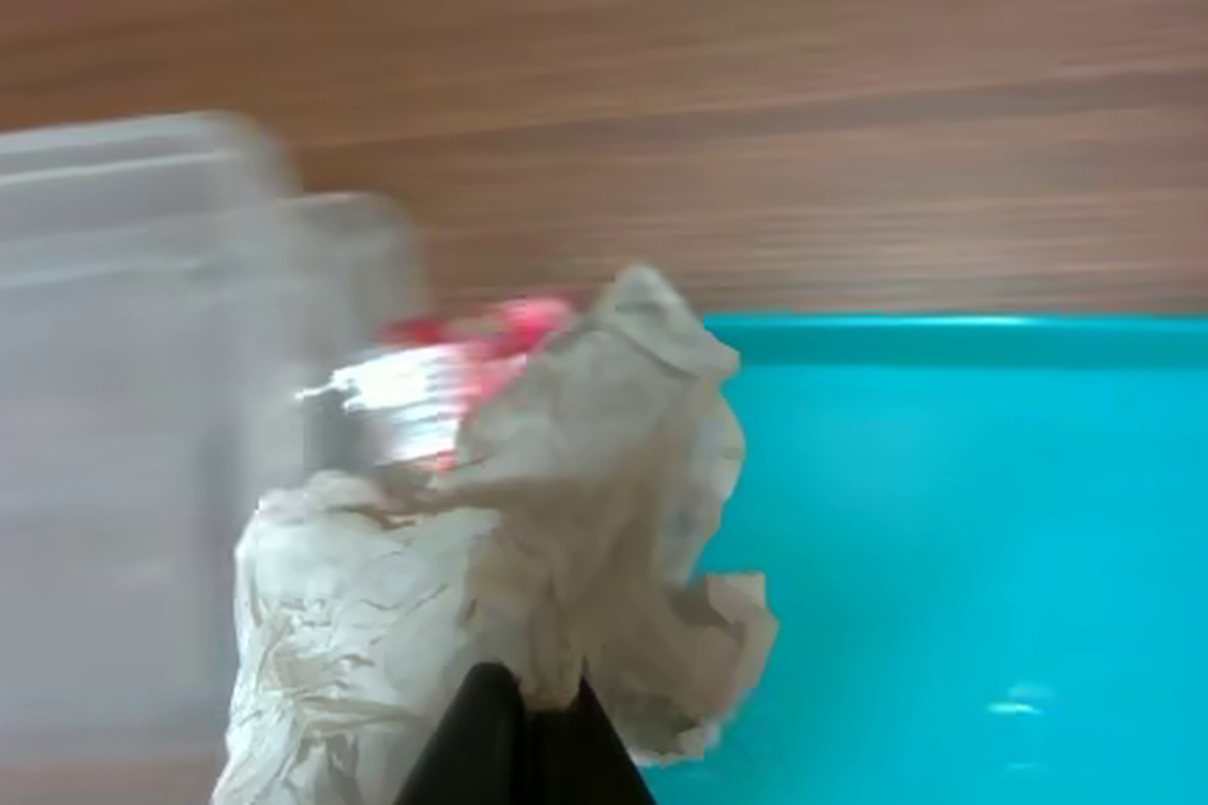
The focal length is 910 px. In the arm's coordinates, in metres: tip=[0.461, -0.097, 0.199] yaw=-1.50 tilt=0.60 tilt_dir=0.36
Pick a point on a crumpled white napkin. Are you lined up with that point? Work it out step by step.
Crumpled white napkin: pixel (502, 555)
Going straight down, the gripper lands at: (643, 564)
Offset right in the picture ≈ -0.006 m
Offset up in the picture ≈ 0.014 m
Picture right, in the arm's axes = (cos(yaw), sin(yaw)) = (cos(-1.50), sin(-1.50)) = (0.071, -0.997)
Picture up, in the arm's axes = (-sin(yaw), cos(yaw)) = (0.997, 0.071)
Move = offset right × picture right + offset up × picture up = -0.006 × (0.071, -0.997) + 0.014 × (0.997, 0.071) = (0.014, 0.007) m
Target = tip + move = (0.461, -0.097) + (0.014, 0.007) = (0.475, -0.090) m
Distance to move = √(0.014² + 0.007²) = 0.016 m
Lined up (within 0.02 m)? 0.016 < 0.02, so yes
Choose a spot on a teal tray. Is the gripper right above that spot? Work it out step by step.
Teal tray: pixel (1084, 580)
Going straight down, the gripper lands at: (643, 564)
Offset right in the picture ≈ 0.130 m
Offset up in the picture ≈ -0.002 m
Picture right, in the arm's axes = (cos(yaw), sin(yaw)) = (cos(-1.50), sin(-1.50)) = (0.071, -0.997)
Picture up, in the arm's axes = (-sin(yaw), cos(yaw)) = (0.997, 0.071)
Move = offset right × picture right + offset up × picture up = 0.130 × (0.071, -0.997) + (-0.002) × (0.997, 0.071) = (0.007, -0.130) m
Target = tip + move = (0.461, -0.097) + (0.007, -0.130) = (0.468, -0.227) m
Distance to move = √(0.007² + (-0.130)²) = 0.130 m
Lined up (within 0.02 m)? 0.130 ≥ 0.02, so no
